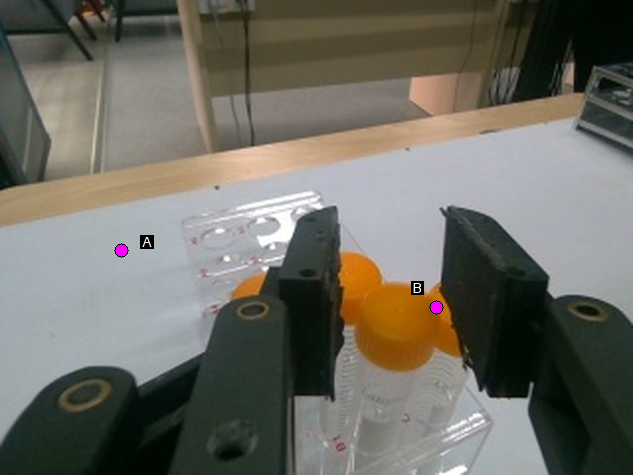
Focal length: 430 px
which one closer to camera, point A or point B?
Point B.
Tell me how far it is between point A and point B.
About 0.281 m.
